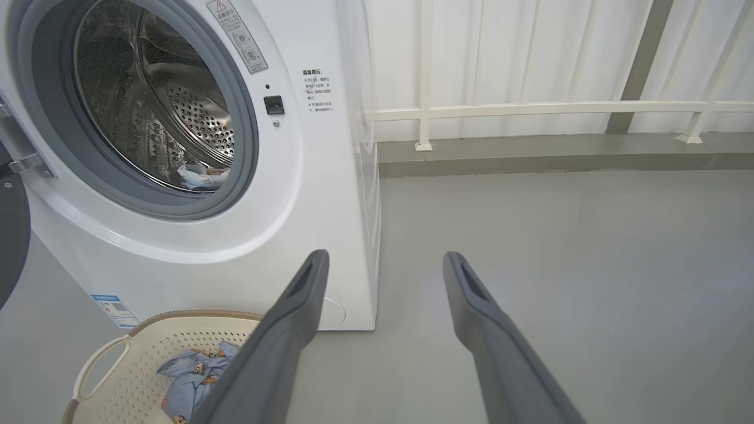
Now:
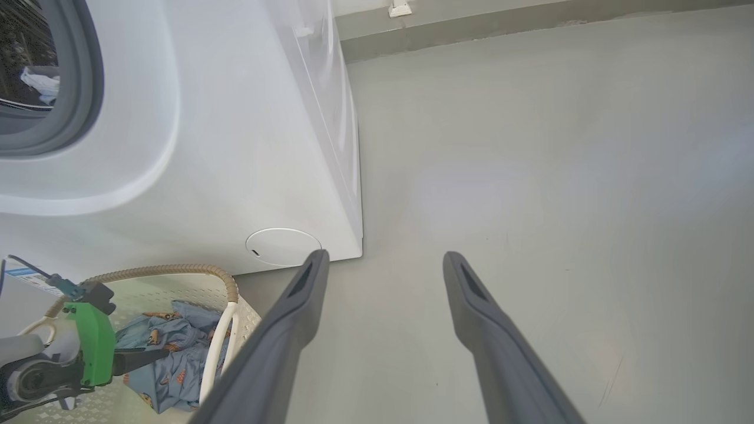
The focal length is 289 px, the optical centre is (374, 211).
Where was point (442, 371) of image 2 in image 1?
out of view
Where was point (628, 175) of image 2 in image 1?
[592, 296]
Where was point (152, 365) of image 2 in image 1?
[193, 391]
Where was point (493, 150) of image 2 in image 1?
[486, 262]
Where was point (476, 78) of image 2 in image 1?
[478, 204]
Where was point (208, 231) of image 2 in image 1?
[268, 290]
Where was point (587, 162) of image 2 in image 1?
[559, 282]
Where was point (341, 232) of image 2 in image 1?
[363, 303]
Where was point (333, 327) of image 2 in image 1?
[343, 387]
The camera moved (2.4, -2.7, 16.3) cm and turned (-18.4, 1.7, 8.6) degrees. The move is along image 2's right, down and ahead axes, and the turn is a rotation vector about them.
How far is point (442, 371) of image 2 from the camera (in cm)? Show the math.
Match in image 1: out of view, so can't triangulate
Estimated depth ≈ 36.7 cm
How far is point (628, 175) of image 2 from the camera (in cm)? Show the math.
Match in image 1: (592, 296)
Lens distortion: too large to triangulate
Estimated depth ≈ 49.2 cm
